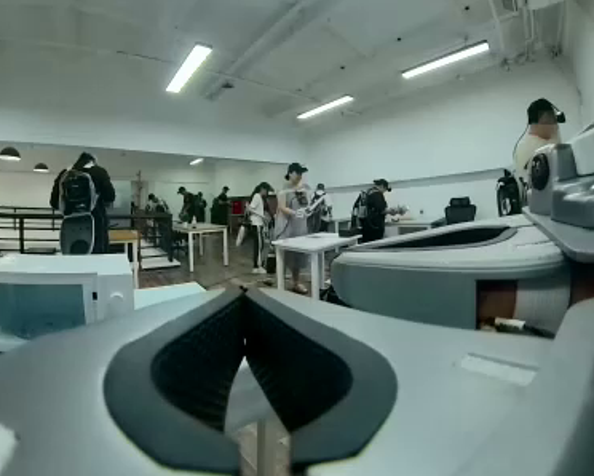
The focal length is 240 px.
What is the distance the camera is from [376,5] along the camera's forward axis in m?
2.049

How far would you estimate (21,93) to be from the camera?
174.0 centimetres

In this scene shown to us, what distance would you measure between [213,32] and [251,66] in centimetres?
82.8

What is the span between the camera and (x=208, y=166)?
5.632m

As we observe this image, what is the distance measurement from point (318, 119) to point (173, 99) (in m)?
3.527

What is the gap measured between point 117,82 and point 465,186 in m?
6.556

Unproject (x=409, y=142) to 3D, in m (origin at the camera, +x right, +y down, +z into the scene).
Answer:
(2.316, -1.763, 4.517)

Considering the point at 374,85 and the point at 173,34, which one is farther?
the point at 374,85

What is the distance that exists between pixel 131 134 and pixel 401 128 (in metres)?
5.219

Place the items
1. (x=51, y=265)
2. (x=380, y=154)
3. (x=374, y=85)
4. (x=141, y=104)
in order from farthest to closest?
(x=380, y=154)
(x=374, y=85)
(x=141, y=104)
(x=51, y=265)

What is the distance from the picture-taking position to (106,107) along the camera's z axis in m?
2.809

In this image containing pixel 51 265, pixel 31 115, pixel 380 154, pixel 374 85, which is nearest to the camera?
pixel 51 265

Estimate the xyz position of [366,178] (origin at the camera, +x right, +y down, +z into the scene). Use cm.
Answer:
(155.3, -125.4, 524.6)

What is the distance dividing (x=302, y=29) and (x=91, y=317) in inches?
131.36

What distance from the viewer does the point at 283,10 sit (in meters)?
2.121

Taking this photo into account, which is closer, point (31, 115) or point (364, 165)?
point (31, 115)

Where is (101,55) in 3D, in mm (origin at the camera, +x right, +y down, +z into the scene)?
(-2985, -2721, 2216)

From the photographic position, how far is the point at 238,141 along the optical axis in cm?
476.6

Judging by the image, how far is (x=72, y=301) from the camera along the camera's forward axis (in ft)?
1.622

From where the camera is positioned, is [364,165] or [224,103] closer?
[224,103]

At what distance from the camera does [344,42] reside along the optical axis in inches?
108.62

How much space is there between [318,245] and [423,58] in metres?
3.465

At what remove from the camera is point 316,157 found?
5921 millimetres
